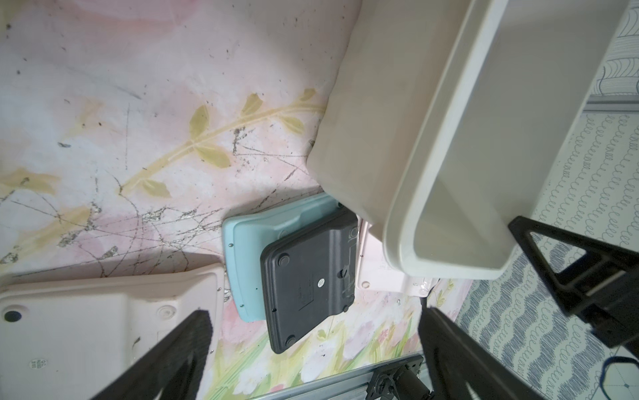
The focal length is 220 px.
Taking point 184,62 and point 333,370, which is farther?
point 333,370

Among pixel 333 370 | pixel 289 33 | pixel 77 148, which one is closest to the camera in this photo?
pixel 77 148

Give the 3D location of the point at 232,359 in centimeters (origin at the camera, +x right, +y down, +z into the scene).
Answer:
(-9.8, 18.1, 26.4)

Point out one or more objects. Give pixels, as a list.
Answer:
- box [373,121]

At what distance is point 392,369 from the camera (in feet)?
1.60

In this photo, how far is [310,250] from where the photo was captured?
21.2 centimetres

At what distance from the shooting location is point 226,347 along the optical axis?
255 millimetres

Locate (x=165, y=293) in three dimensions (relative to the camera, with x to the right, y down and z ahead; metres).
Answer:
(-0.115, 0.070, 0.172)

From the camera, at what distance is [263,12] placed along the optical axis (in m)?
0.18

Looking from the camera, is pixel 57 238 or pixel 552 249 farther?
pixel 552 249

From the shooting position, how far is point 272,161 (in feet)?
0.73

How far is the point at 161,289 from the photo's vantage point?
0.17m

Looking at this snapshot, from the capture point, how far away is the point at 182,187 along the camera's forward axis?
0.610 feet

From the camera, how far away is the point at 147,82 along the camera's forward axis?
0.513 feet

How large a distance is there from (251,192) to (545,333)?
813mm

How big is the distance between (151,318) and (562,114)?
1.330ft

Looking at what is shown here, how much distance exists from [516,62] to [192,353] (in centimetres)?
38.7
